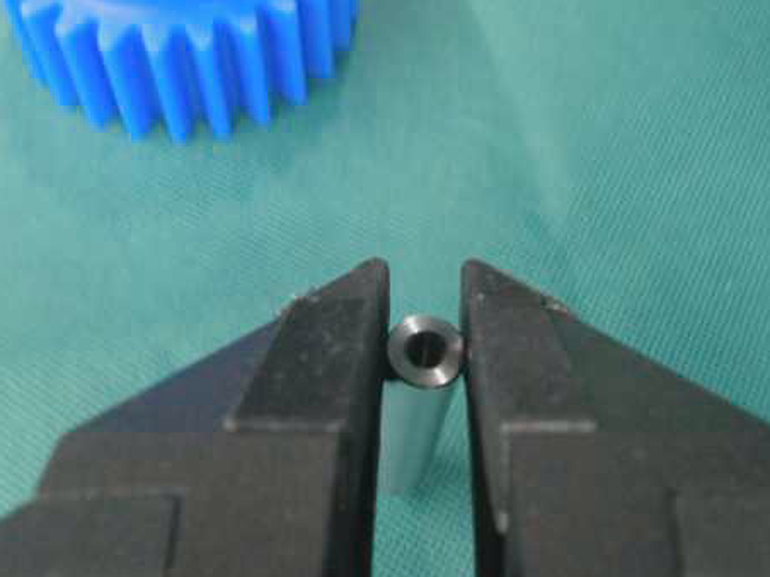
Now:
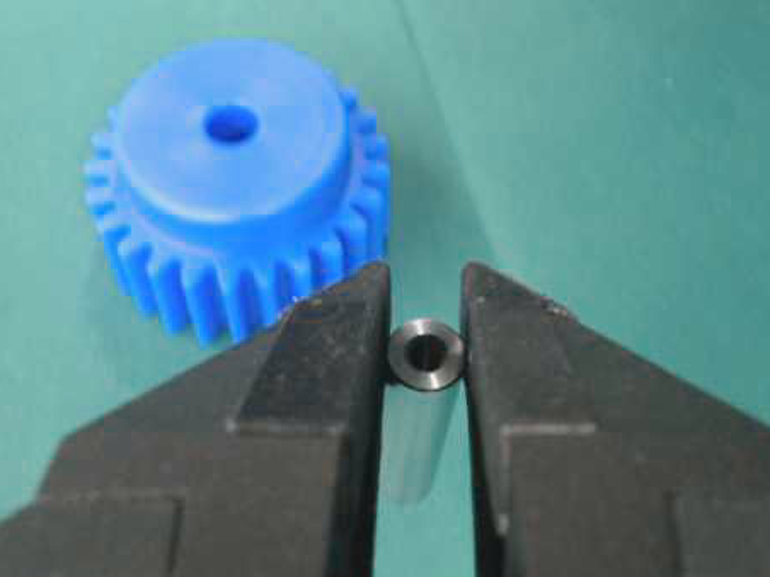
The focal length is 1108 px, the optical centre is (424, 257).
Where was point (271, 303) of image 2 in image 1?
[212, 73]
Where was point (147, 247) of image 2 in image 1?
[56, 6]
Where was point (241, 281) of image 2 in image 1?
[171, 41]
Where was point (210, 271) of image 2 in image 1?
[134, 31]
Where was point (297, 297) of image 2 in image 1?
[244, 71]
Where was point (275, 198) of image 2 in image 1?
out of view
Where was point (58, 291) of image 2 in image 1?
out of view
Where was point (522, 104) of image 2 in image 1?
out of view
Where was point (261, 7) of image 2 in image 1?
out of view
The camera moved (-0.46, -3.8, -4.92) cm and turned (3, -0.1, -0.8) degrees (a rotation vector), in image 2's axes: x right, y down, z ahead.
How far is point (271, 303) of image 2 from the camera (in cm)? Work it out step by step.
Same point in image 1: (212, 73)
Lens distortion: small
Corrected for the turn = (212, 73) rotated by (-3, 0.1, 0.8) degrees = (218, 129)
Shift in y = 129 - 303 = -174 px
Pixels from centre = 129 - 257 = -128 px
Depth = (focal length * move down - pixels from centre * move ahead) / shift = (1108 * (-3.8) - (-128) * (-4.92)) / (-174) = (-4210.4 - 629.76) / (-174) = -4840.16 / (-174) = 27.8 cm
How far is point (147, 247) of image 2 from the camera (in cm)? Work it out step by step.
Same point in image 1: (56, 6)
Lens distortion: small
Corrected for the turn = (56, 6) rotated by (-3, 0.1, 0.8) degrees = (65, 61)
Shift in y = 61 - 247 = -186 px
Pixels from centre = 61 - 257 = -196 px
Depth = (focal length * move down - pixels from centre * move ahead) / shift = (1108 * (-3.8) - (-196) * (-4.92)) / (-186) = (-4210.4 - 964.32) / (-186) = -5174.72 / (-186) = 27.8 cm
